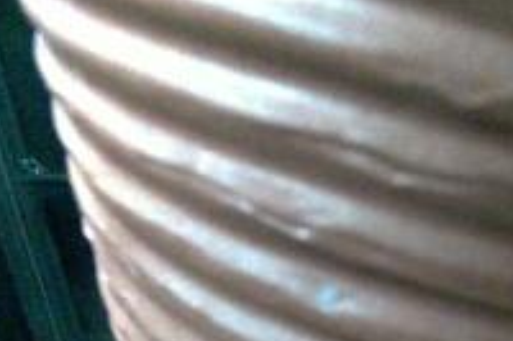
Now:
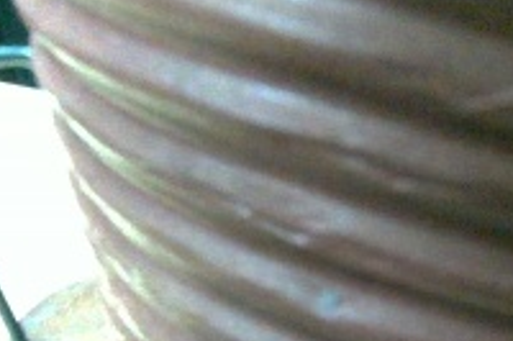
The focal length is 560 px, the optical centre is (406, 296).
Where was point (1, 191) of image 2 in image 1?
out of view
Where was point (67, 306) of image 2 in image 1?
out of view
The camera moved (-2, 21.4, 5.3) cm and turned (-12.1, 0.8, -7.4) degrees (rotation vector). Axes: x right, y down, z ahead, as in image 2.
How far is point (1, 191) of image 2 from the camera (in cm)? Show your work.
Same point in image 1: out of view, so can't triangulate
Depth ≈ 38.3 cm
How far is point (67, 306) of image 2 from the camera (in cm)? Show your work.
Same point in image 1: out of view, so can't triangulate
Depth ≈ 27.4 cm
